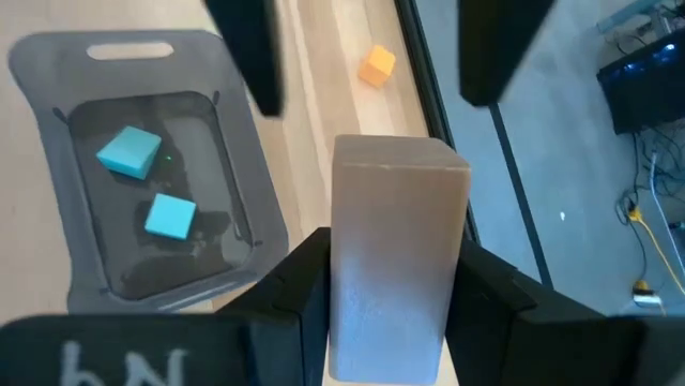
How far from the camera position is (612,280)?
6.515ft

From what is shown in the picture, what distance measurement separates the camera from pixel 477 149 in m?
1.728

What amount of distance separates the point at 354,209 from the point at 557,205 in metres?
2.185

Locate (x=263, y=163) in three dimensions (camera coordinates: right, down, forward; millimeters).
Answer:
(-75, -26, 332)

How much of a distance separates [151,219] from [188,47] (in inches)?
5.62

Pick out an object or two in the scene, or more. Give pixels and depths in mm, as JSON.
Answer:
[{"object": "tan wood-coloured block", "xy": [398, 204], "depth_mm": 77}]

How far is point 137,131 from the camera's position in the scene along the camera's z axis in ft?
0.968

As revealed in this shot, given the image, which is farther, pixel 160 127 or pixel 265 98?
pixel 160 127

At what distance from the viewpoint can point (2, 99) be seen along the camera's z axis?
0.274 meters

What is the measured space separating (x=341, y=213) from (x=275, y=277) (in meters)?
0.020

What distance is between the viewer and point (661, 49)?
2.107 metres

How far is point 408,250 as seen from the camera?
0.080 metres

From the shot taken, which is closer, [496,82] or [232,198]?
[496,82]

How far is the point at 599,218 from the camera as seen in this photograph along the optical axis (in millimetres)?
2054

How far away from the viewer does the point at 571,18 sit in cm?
237.6

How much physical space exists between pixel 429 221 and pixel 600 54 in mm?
3159

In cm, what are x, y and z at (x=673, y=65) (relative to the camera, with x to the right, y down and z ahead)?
(200.2, -75.3, 207.2)
